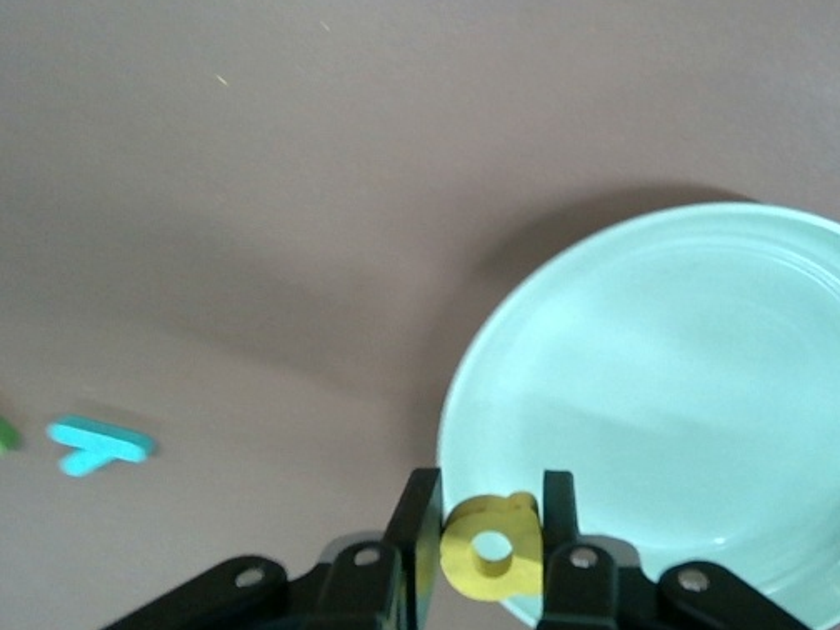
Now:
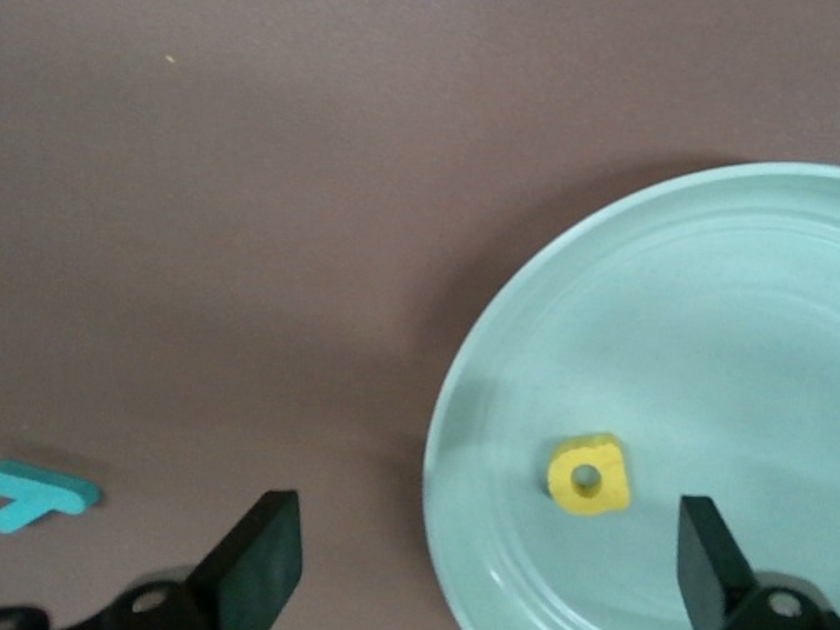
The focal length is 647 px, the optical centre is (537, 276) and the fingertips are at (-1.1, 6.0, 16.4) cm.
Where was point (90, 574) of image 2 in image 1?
[147, 510]
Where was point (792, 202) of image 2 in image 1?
[753, 229]
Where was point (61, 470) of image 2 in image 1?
[121, 425]
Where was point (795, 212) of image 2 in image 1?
[755, 237]
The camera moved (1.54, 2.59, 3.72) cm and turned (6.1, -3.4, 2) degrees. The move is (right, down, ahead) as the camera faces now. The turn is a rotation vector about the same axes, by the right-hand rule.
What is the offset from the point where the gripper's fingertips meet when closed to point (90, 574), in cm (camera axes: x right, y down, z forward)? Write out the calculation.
Match in image 1: (147, 510)
Lens distortion: small
Corrected for the turn = (147, 510) rotated by (-6.1, 3.4, -2) degrees = (191, 595)
Parallax in x = 191 - 90 = 101 px
Pixels from centre = 191 - 537 = -346 px
Depth = (focal length * move right - pixels from centre * move ahead) / parallax = (647 * 1.54 - (-346) * 3.72) / 101 = (996.38 - (-1287.12)) / 101 = 2283.5 / 101 = 22.6 cm
Right of the camera: about -15.8 cm
Down from the camera: about 10.6 cm
From the fingertips = (right, down, depth) - fingertips = (-15.8, 10.6, 22.6) - (-1.1, 6.0, 16.4) = (-14.7, 4.6, 6.2) cm
Between the fingers? no
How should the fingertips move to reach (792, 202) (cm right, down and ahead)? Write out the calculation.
Match in image 1: (753, 229)
Lens distortion: small
Corrected for the turn = (753, 229) rotated by (-6.1, 3.4, -2) degrees = (795, 289)
Parallax in y = 289 - 202 = 87 px
Pixels from centre = 289 - 276 = 13 px
Depth = (focal length * move down - pixels from centre * move ahead) / parallax = (647 * 2.59 - 13 * 3.72) / 87 = (1675.73 - 48.36) / 87 = 1627.37 / 87 = 18.7 cm
Right of the camera = (x - centre x) * depth / focal length = (792 - 537) * 18.7 / 647 = 7.4 cm
Down from the camera = (y - centre y) * depth / focal length = (202 - 276) * 18.7 / 647 = -2.1 cm
From the fingertips = (right, down, depth) - fingertips = (7.4, -2.1, 18.7) - (-1.1, 6.0, 16.4) = (8.5, -8.1, 2.3) cm
Between the fingers? no
